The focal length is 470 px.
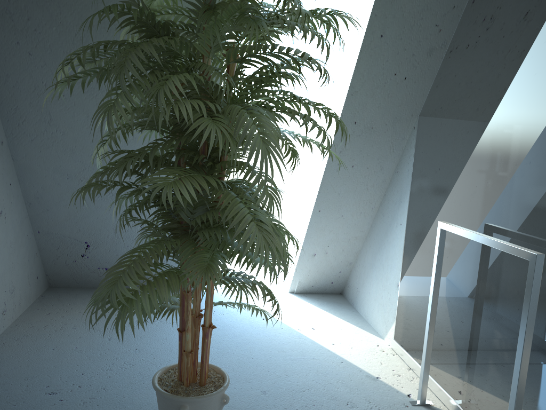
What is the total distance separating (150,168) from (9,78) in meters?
1.21

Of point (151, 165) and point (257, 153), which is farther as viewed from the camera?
point (151, 165)

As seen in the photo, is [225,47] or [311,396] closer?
[225,47]

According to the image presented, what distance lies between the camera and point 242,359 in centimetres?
253

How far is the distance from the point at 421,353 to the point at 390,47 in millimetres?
1568

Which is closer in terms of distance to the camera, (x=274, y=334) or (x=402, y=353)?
(x=402, y=353)

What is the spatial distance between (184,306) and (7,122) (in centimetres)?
153

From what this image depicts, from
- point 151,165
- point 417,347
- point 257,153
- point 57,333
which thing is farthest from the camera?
point 57,333

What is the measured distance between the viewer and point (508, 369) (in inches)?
70.5

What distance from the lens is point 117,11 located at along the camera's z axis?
1.47m

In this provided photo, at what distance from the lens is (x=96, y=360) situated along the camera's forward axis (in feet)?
7.84

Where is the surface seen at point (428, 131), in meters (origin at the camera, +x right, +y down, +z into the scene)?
(0.83, -0.39, 2.51)

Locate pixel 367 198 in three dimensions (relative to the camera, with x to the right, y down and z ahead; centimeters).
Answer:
(61, -4, 307)

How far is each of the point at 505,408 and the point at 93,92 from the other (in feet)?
7.58

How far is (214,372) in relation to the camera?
1846mm

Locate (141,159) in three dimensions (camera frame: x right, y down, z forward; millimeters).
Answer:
(-408, -139, 1461)

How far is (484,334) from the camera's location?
1943 millimetres

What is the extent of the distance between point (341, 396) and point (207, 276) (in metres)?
1.24

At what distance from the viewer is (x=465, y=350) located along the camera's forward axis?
6.80 ft

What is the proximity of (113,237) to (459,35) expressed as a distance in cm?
237

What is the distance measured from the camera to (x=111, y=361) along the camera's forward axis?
239 cm

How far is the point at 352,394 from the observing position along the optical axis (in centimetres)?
225

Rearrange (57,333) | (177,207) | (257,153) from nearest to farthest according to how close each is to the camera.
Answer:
(257,153) → (177,207) → (57,333)
